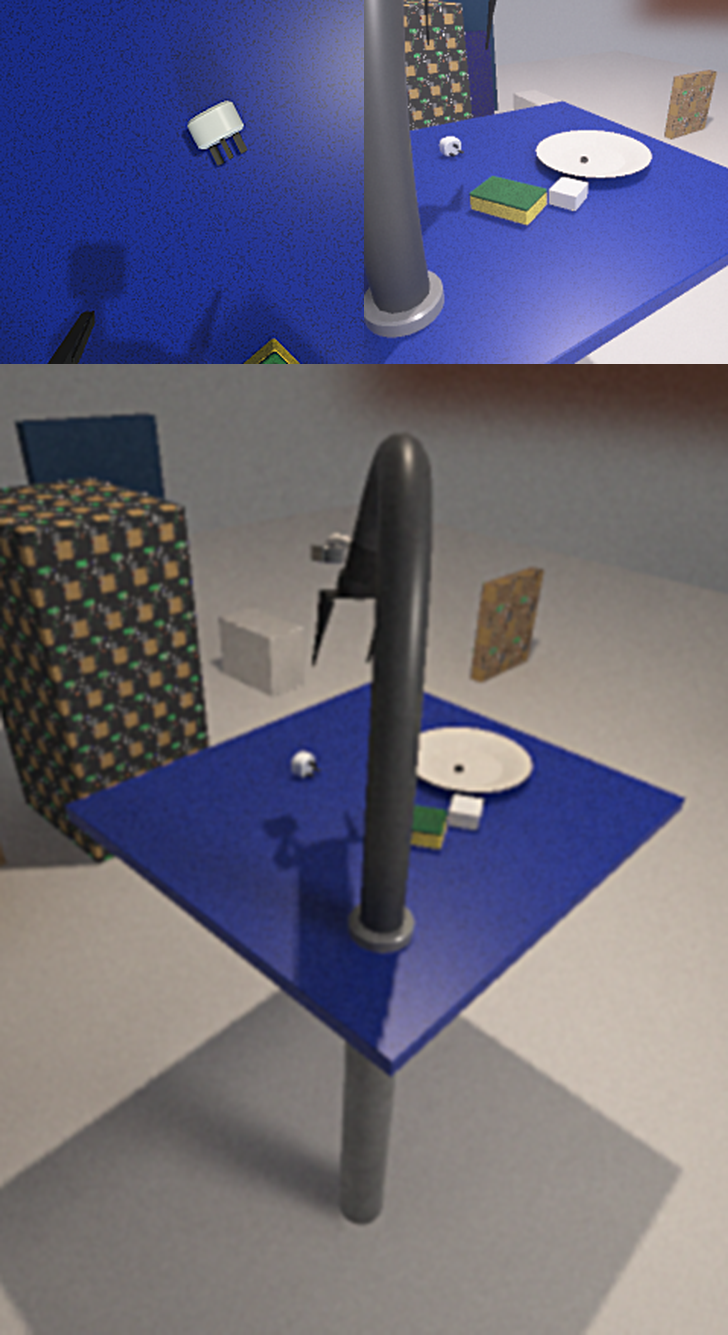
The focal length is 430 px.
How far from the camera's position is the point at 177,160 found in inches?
14.95

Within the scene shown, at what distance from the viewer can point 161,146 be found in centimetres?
38.1

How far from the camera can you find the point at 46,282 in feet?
1.344

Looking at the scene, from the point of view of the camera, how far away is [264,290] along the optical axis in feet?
1.226

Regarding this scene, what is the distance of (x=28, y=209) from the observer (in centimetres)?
40.8

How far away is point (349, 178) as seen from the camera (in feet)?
1.164

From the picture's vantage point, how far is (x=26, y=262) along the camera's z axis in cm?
41.2

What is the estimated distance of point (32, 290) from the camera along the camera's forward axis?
0.413 meters

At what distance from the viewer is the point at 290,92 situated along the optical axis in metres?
0.359
